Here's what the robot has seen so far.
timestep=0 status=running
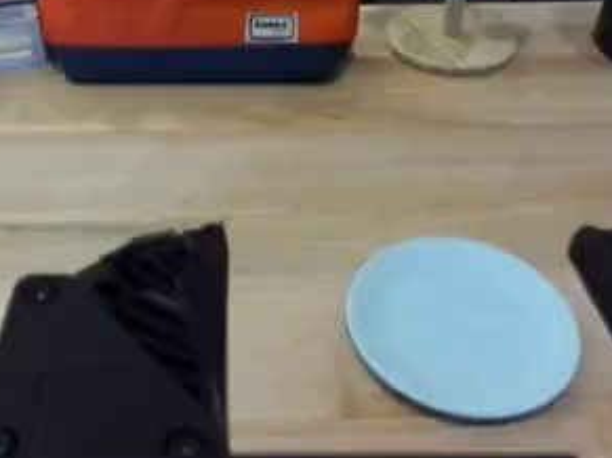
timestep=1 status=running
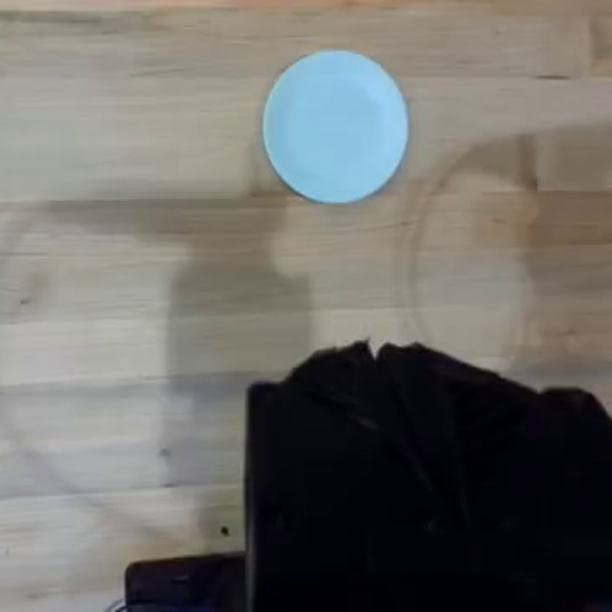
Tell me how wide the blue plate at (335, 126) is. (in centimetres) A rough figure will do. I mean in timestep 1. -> 12
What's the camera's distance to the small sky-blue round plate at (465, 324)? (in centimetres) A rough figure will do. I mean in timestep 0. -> 39
